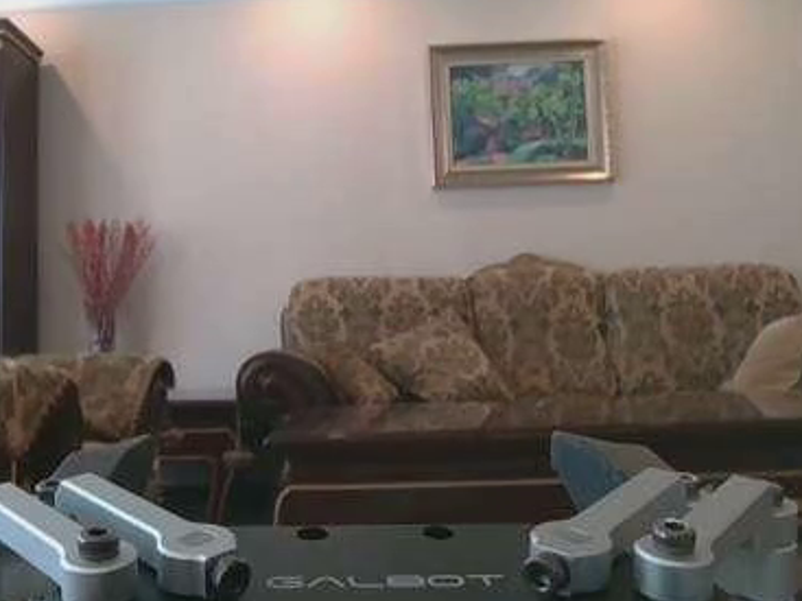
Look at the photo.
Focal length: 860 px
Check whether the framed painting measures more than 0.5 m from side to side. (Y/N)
Y.
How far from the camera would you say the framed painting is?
Approximately 3.8 m.
